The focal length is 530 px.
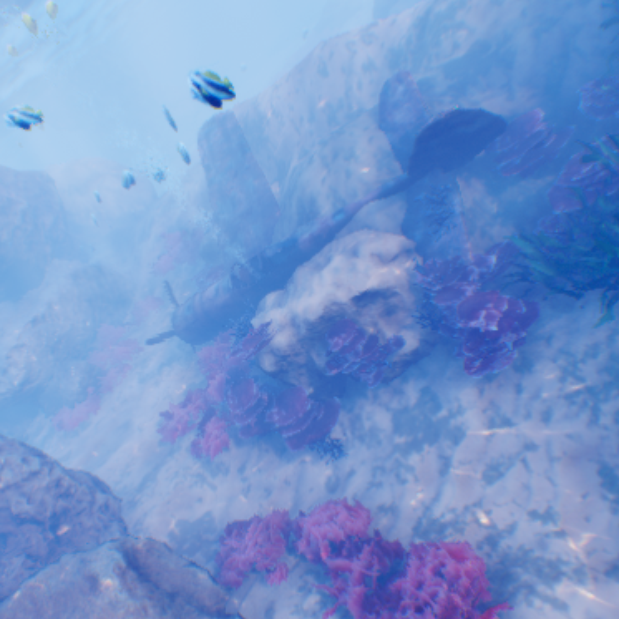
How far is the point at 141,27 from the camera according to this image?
72415 millimetres

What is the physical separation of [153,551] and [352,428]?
464 centimetres

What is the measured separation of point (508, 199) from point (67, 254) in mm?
21199

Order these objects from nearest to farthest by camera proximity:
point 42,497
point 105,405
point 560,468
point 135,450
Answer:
point 560,468 < point 42,497 < point 135,450 < point 105,405

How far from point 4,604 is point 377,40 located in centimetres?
1654

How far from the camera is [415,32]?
14777mm

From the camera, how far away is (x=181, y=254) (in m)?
22.4

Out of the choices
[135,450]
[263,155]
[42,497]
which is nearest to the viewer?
[42,497]

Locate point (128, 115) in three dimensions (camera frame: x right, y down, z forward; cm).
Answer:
(-1894, -1993, 5436)

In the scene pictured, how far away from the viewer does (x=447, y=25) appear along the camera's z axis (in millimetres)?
13713

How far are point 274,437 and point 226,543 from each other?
2819 millimetres

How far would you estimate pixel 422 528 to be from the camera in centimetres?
850

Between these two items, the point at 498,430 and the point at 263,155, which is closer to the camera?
the point at 498,430

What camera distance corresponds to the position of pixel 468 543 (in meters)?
7.62

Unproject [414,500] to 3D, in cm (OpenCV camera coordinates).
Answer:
(173, 328, 912)

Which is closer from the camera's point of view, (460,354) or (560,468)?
(560,468)

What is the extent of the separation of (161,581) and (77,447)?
9305 mm

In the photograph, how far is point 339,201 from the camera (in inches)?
501

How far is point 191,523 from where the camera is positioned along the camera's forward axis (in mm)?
11204

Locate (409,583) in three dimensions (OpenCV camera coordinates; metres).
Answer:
(1.31, 3.73, 7.19)

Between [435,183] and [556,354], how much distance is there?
4.37 m

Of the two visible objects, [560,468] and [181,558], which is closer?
[560,468]

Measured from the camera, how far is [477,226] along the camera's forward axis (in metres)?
11.3
